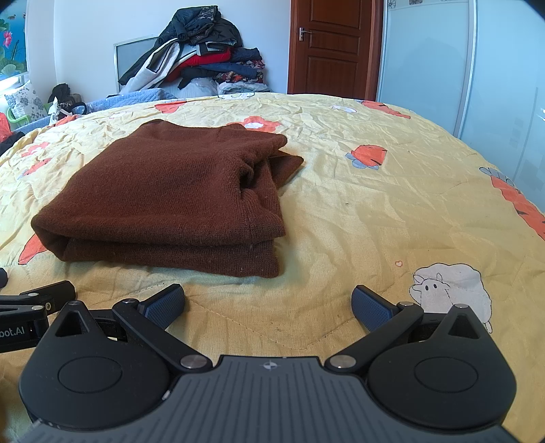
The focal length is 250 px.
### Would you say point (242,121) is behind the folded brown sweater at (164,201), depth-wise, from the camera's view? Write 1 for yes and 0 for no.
1

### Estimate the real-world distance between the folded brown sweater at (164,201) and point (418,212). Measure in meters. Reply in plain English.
The real-world distance between the folded brown sweater at (164,201) and point (418,212) is approximately 0.215 m.

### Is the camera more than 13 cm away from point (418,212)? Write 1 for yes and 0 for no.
1

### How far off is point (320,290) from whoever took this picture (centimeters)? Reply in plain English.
From where the picture was taken, point (320,290) is about 14.5 cm away.

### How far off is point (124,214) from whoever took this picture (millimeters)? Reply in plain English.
The distance between the lens and point (124,214) is 154 mm.

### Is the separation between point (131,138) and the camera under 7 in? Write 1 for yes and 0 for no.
0

